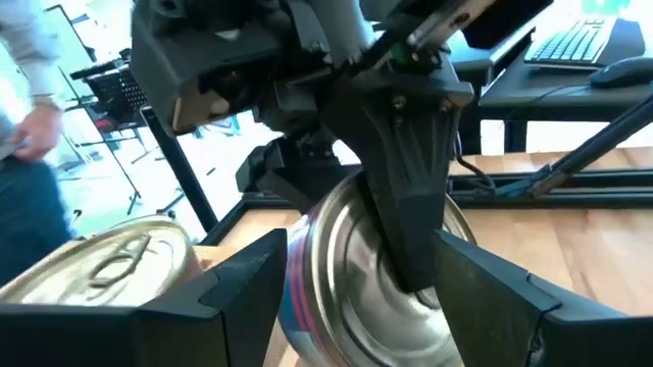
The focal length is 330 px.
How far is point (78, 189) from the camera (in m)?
3.368
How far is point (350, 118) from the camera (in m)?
0.125
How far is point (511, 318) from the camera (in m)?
0.066
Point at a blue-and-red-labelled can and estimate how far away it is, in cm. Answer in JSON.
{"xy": [357, 324], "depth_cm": 11.2}
